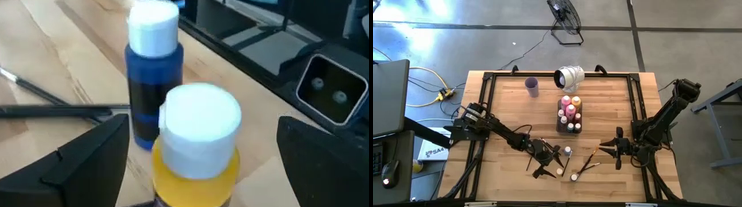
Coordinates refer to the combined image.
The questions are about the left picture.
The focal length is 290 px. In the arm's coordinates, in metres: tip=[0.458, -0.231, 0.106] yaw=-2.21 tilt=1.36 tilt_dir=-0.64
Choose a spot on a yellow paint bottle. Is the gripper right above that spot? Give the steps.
Yellow paint bottle: pixel (194, 161)
Going straight down, the gripper lands at: (206, 134)
Error right in the picture ≈ -0.006 m
Error up in the picture ≈ -0.018 m
Picture right, in the arm's axes = (cos(yaw), sin(yaw)) = (cos(-2.21), sin(-2.21)) = (-0.597, -0.803)
Picture up, in the arm's axes = (-sin(yaw), cos(yaw)) = (0.803, -0.597)
Move = error right × picture right + error up × picture up = -0.006 × (-0.597, -0.803) + (-0.018) × (0.803, -0.597) = (-0.011, 0.016) m
Goal = tip + move = (0.458, -0.231) + (-0.011, 0.016) = (0.447, -0.215) m
Distance to move = √((-0.011)² + 0.016²) = 0.019 m
Lined up (within 0.02 m)? 0.019 < 0.02, so yes
